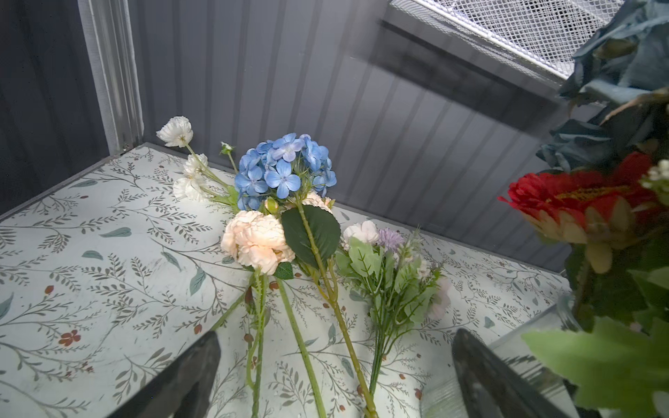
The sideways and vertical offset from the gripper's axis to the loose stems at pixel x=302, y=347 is 3.8cm left and 18.0cm down.
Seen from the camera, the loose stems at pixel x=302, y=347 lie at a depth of 28.3cm.
